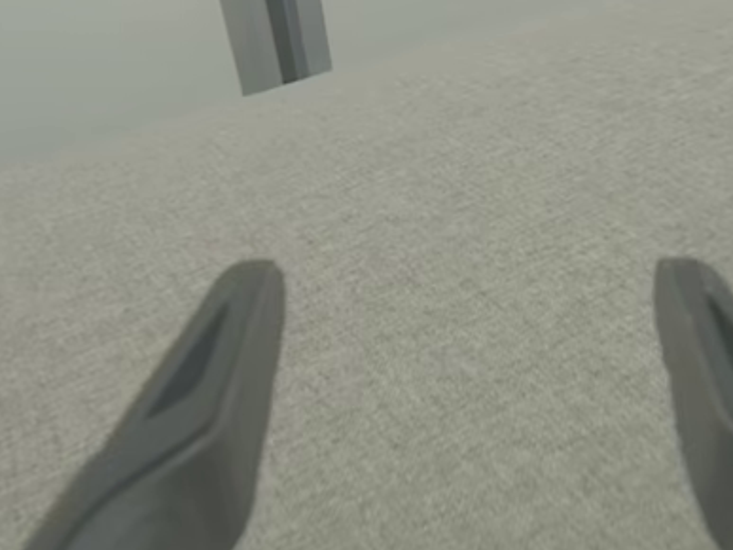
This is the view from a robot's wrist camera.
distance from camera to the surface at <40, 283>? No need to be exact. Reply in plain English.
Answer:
Along the camera's viewing axis, the surface at <40, 283> is 9 inches out.
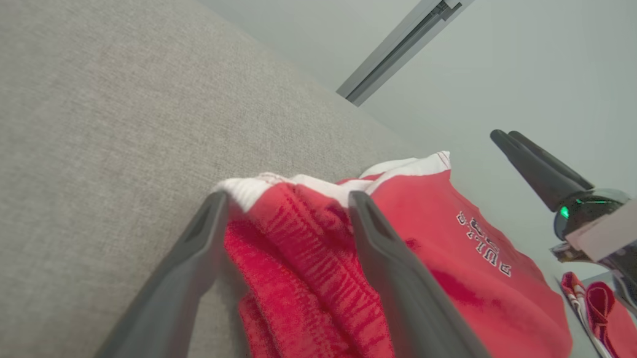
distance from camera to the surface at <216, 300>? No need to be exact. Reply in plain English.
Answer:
Along the camera's viewing axis, the surface at <216, 300> is 4 inches out.
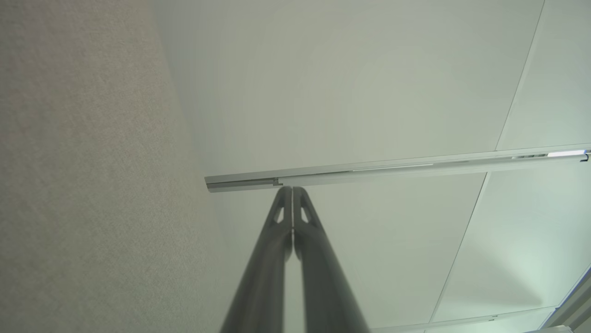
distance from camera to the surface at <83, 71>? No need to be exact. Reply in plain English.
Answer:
Along the camera's viewing axis, the surface at <83, 71> is 7 inches out.
